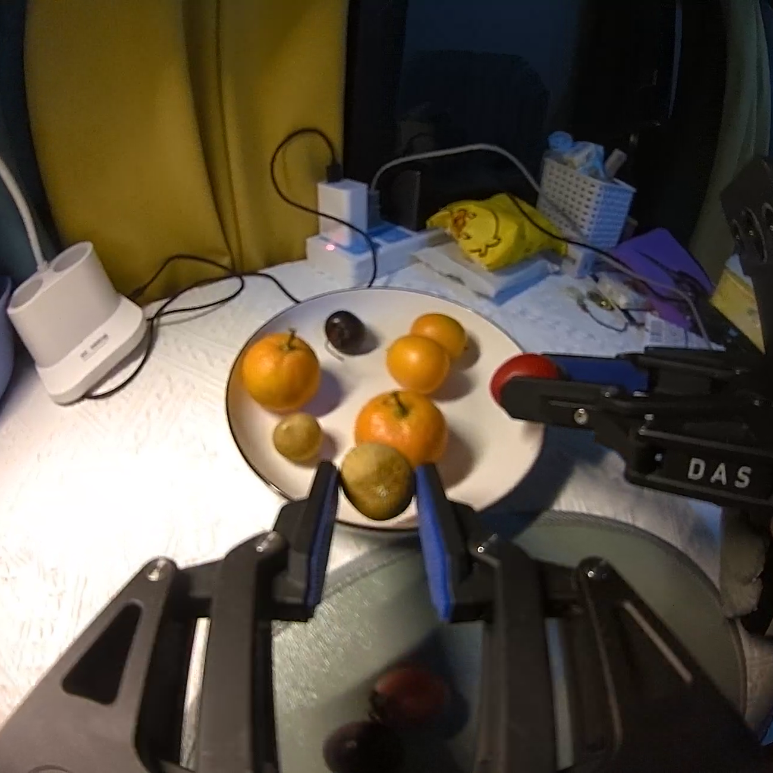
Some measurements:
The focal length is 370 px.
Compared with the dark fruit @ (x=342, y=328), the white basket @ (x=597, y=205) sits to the right in the photo.
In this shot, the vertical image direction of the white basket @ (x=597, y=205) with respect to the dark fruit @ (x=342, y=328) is up.
